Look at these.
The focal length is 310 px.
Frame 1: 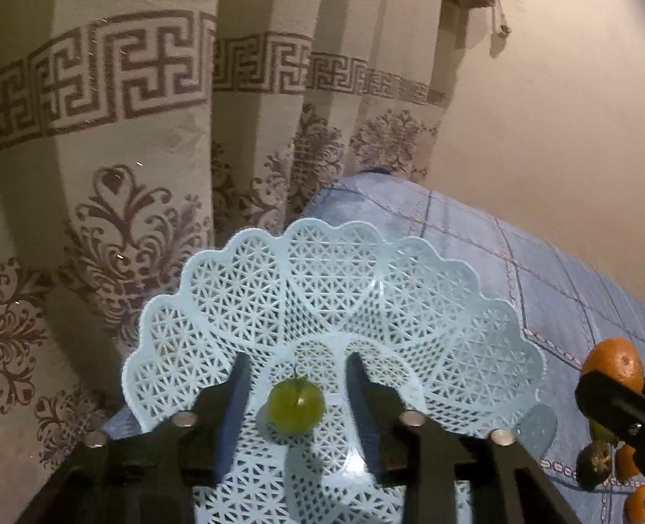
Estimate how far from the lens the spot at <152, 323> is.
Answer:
It's roughly 12.6 centimeters from the lens.
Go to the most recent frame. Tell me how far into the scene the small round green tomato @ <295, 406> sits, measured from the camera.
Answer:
It's 12.8 centimeters away.
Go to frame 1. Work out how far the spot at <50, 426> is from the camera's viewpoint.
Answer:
I'd say 15.1 centimeters.
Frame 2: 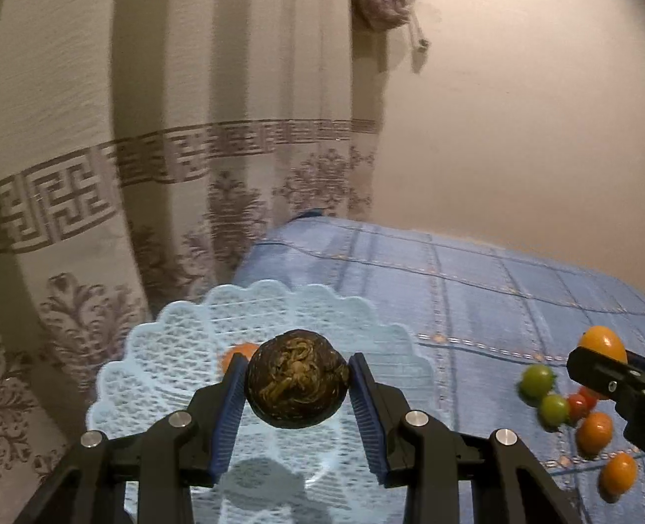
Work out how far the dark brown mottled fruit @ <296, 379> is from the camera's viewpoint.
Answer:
Estimated at 10.0 centimeters.
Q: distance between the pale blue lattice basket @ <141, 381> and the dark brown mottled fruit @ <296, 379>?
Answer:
roughly 14.7 centimeters
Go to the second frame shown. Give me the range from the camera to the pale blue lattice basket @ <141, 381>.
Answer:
The pale blue lattice basket @ <141, 381> sits about 17.6 centimeters away.
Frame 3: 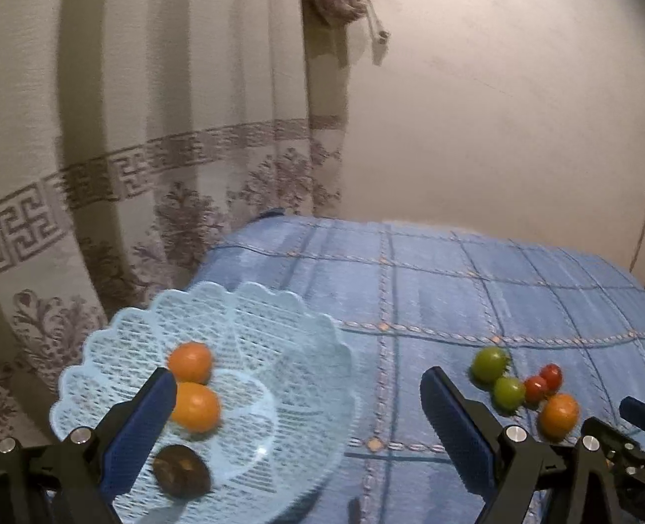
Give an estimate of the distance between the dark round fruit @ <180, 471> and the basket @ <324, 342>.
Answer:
Just about 13.6 centimeters.
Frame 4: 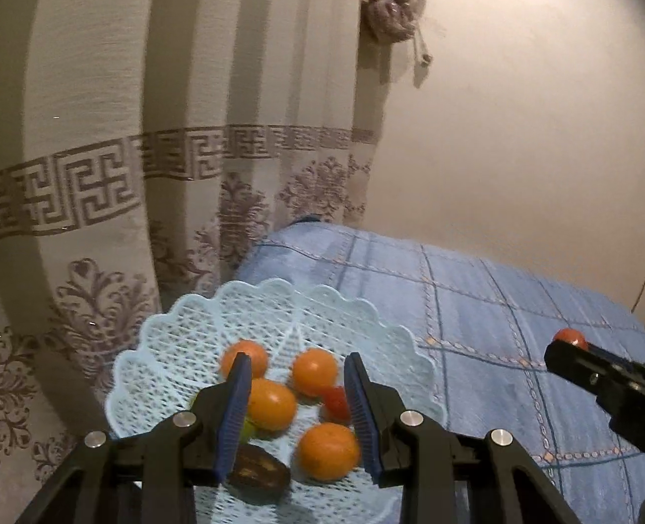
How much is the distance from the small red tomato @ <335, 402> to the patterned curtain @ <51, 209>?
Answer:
Roughly 22.9 centimeters in a straight line.
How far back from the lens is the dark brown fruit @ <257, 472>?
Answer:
13.6 centimeters.
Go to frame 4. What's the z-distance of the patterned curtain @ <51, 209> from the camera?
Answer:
Looks like 12.7 centimeters.
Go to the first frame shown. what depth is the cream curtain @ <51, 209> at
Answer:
11.7 centimeters, roughly.
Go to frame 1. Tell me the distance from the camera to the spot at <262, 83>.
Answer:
19.3 centimeters, roughly.
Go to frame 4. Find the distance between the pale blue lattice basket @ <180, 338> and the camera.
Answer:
Its depth is about 22.1 centimeters.
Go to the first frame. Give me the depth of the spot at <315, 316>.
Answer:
It's roughly 21.0 centimeters from the lens.
